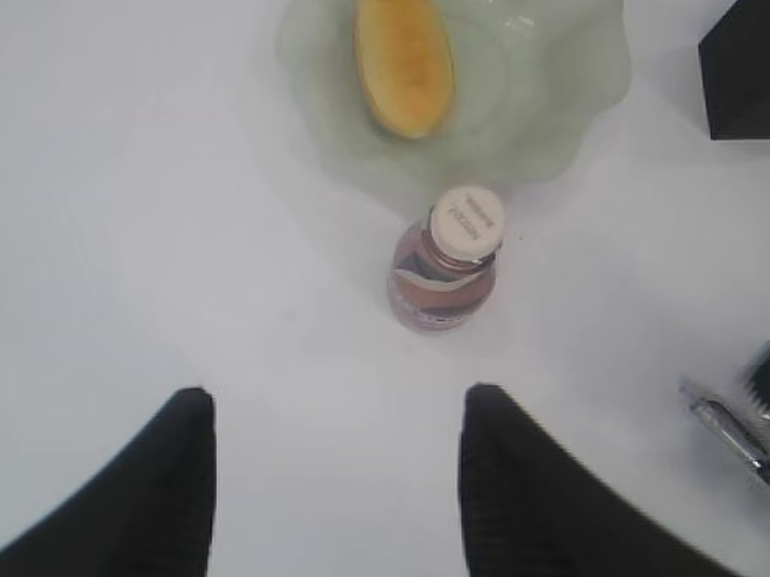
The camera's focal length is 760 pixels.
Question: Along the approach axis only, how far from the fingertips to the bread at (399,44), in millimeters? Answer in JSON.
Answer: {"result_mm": 377}

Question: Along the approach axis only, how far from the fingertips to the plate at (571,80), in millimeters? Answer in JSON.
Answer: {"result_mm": 399}

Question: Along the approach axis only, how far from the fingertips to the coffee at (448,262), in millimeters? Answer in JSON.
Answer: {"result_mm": 223}

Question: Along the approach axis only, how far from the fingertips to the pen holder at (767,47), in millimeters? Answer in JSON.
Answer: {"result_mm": 354}

